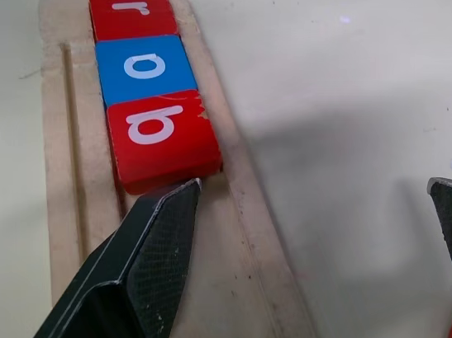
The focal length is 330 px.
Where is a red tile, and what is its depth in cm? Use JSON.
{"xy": [164, 142], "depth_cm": 10.2}
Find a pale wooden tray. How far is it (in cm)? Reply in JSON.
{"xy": [243, 317], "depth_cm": 9.0}
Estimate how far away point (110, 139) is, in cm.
11.0
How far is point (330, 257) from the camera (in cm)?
10.3
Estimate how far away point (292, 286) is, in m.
0.10
